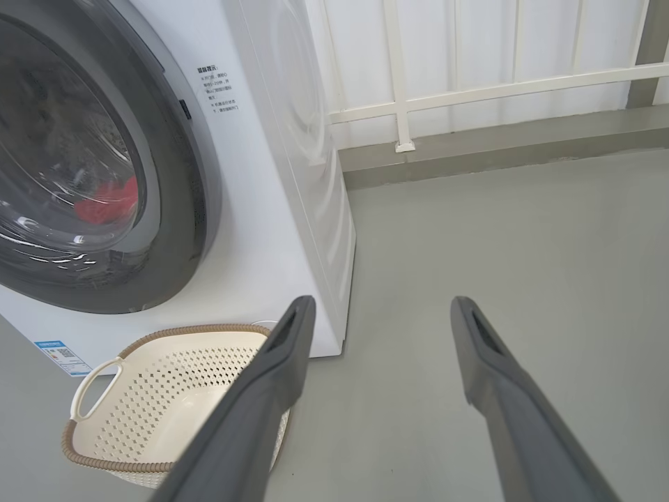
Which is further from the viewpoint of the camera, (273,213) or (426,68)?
(426,68)

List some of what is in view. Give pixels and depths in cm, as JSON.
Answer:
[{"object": "white railing", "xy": [518, 77], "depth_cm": 106.0}]

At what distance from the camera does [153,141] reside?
37.0 centimetres

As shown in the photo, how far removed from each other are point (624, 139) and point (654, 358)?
0.800m

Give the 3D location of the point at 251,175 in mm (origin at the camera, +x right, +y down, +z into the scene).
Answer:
(-99, -91, 424)

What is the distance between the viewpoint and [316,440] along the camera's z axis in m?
0.522

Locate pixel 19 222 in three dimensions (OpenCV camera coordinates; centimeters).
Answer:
(-45.8, -4.2, 52.9)

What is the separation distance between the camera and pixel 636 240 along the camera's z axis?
0.663 metres

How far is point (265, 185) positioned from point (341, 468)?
1.310ft

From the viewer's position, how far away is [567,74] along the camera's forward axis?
3.397ft

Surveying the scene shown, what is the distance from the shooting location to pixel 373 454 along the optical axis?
481 mm

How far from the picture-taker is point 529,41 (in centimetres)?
100.3

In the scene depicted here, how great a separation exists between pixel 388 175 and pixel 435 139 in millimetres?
254

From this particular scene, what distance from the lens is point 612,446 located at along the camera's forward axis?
39.9cm

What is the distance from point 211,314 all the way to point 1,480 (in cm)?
47.6

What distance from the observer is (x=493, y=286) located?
669 millimetres

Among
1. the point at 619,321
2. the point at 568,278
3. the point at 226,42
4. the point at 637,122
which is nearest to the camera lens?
the point at 226,42

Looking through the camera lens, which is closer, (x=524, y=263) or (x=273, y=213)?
(x=273, y=213)
